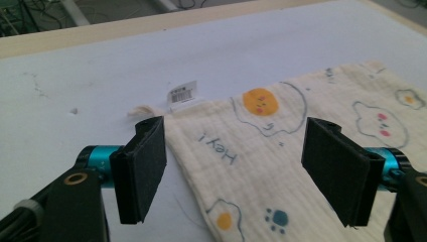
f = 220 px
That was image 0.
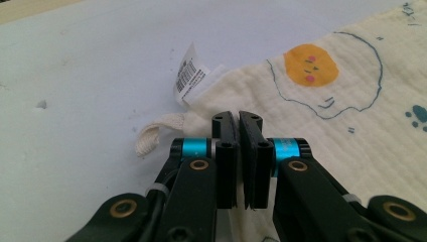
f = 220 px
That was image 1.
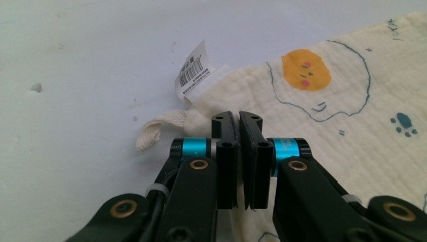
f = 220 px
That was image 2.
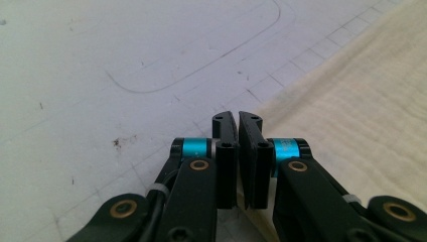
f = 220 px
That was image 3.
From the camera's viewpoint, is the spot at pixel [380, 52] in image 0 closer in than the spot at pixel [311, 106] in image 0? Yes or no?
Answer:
no
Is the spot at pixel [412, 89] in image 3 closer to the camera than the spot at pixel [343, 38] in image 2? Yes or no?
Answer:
yes
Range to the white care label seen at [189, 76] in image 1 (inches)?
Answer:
4.2 inches
